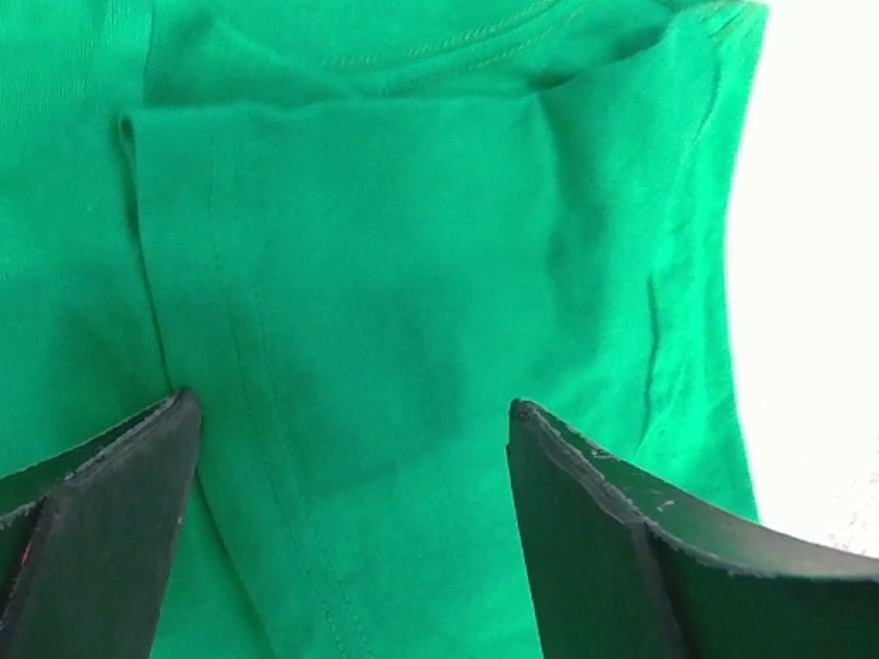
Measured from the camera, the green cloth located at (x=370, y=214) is 170 mm away.
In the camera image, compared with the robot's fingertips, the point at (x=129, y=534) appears lower.
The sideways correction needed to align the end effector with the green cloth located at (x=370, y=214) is 3 mm right.
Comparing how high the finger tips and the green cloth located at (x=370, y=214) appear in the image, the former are lower.
